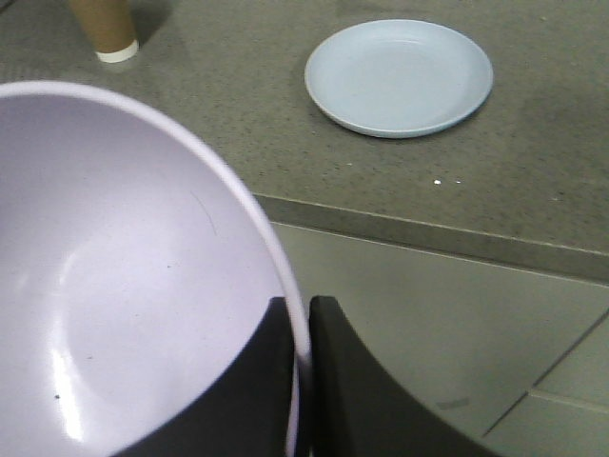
### From where this photo was taken, how far away is the spot at column 406, row 411?
roughly 7.1 centimeters

### From where this photo was taken, how far away is the spot at column 517, row 388?
roughly 64.7 centimeters

### From where this photo was taken, how far away is the spot at column 186, row 400?
roughly 16.1 centimeters

### From where this photo was taken, how far away is the spot at column 460, row 124?
roughly 55.7 centimeters

### From where this photo was taken, how far away is the spot at column 460, row 362?
roughly 63.6 centimeters

